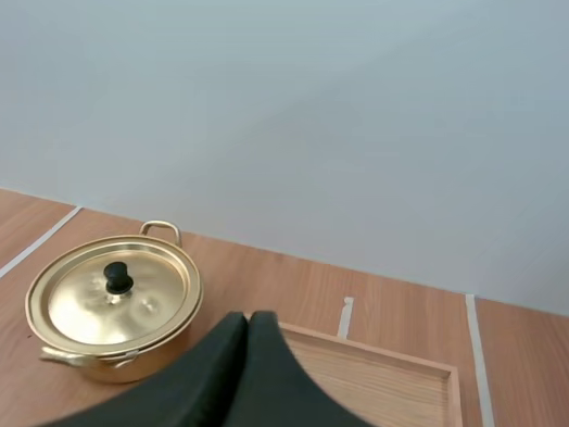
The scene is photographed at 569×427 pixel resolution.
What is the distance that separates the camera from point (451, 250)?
21.58 inches

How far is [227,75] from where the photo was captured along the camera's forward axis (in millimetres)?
499

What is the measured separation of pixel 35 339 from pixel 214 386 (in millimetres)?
496

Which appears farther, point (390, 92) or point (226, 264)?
point (226, 264)

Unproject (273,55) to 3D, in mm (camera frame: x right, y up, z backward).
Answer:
(-12, 175, -471)

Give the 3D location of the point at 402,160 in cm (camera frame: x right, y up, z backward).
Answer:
(14.0, 6.3, -49.9)

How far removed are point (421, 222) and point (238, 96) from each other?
0.278 meters

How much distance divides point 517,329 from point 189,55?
0.531 meters

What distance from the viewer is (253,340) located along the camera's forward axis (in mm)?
99

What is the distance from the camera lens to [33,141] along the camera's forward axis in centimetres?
64.0

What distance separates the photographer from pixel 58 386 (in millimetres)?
434

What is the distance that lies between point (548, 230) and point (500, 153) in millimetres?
123

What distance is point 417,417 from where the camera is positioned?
16.45 inches

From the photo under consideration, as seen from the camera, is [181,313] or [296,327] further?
[296,327]

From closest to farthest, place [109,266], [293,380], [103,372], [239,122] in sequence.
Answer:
[293,380] < [103,372] < [109,266] < [239,122]

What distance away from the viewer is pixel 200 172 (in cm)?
58.7

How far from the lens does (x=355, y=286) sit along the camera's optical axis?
581 millimetres

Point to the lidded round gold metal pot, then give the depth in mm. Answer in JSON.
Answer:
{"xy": [111, 361], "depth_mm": 385}
